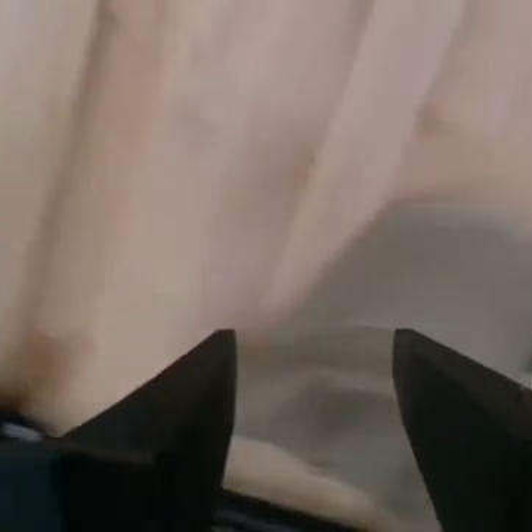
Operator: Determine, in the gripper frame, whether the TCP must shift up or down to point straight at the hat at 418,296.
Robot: down
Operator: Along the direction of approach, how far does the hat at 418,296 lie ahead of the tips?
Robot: 19.1 centimetres
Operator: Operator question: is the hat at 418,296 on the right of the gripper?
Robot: yes
